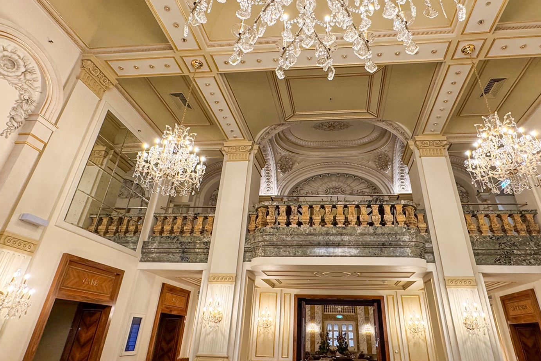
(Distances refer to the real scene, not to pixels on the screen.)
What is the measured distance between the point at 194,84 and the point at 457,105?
18.2 feet

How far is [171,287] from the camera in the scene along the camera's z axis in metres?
7.88

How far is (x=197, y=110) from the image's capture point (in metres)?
7.70

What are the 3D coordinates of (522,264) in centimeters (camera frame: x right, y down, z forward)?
(483, 160, 588)

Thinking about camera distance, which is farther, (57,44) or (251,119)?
(251,119)

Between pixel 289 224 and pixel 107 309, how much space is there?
3751 mm

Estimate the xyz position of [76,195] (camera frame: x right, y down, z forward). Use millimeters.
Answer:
(-3146, 242, 5389)

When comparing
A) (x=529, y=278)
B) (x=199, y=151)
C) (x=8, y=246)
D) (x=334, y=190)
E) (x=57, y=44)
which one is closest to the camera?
(x=8, y=246)

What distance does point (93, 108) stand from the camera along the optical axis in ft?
19.2

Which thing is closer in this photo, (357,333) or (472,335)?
(472,335)

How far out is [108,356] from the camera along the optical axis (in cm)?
606

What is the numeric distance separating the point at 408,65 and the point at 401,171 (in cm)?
475

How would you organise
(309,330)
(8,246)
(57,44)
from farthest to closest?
(309,330)
(57,44)
(8,246)

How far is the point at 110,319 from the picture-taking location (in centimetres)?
601

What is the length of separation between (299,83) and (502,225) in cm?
506

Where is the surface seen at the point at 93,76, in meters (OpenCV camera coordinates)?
(-3.08, -1.82, 5.80)

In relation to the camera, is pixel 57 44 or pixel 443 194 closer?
pixel 57 44

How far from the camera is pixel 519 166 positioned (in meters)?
4.59

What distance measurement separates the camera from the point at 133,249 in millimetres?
6737

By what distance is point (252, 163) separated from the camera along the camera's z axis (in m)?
7.79

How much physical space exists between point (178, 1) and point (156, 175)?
8.46ft

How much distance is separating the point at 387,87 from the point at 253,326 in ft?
22.6

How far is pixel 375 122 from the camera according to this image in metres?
7.60
